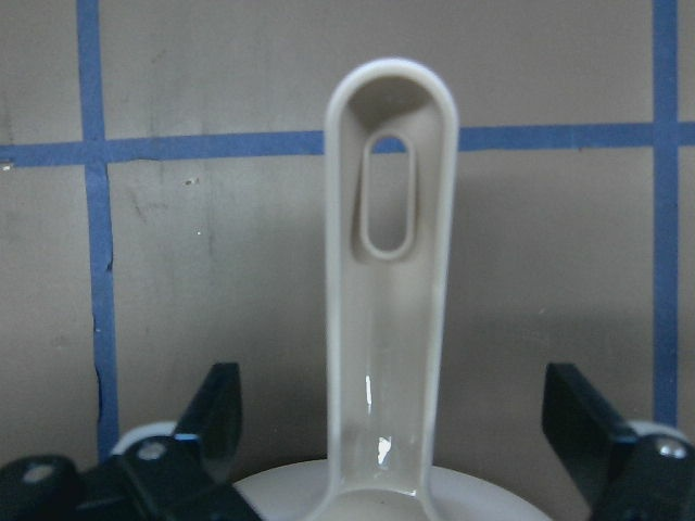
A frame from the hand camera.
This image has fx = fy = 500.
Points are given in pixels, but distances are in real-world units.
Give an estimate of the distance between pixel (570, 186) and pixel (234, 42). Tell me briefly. 0.153 m
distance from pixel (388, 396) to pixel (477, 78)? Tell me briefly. I get 0.135 m.
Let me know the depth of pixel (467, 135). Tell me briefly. 0.208 m or so.
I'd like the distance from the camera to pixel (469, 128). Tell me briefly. The camera is 0.208 m from pixel (469, 128).
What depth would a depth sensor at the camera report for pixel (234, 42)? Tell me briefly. 0.214 m, roughly.
